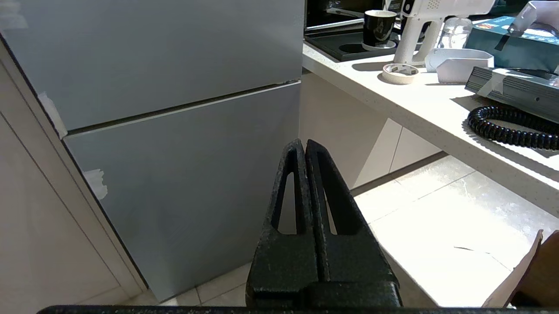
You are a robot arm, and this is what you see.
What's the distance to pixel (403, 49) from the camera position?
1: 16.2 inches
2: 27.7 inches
2

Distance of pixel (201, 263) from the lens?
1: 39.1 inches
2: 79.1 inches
1

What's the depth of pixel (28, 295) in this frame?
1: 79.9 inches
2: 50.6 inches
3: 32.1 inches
3

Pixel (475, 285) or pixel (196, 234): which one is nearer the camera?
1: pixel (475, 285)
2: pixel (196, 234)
2

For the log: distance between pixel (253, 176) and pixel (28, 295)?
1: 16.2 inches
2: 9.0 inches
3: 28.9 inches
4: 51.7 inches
3

